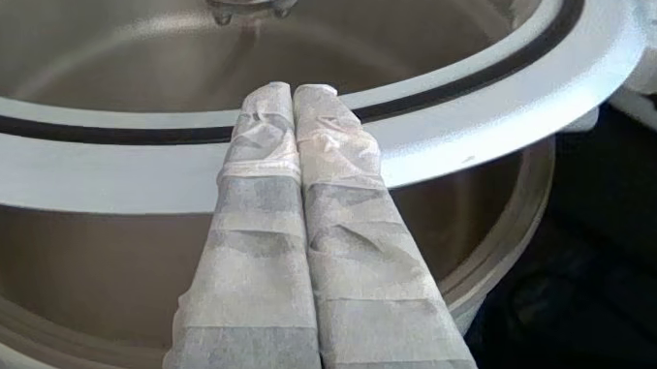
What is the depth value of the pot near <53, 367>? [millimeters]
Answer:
Around 219 millimeters.
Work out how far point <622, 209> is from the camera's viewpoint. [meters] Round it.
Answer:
That's 0.45 meters.
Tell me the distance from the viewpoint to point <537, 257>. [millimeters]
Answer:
Roughly 417 millimeters.
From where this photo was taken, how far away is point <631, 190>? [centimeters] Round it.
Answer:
Estimated at 47 centimeters.
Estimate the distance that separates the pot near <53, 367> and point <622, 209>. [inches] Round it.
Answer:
Roughly 15 inches.
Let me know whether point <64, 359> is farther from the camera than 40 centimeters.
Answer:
no
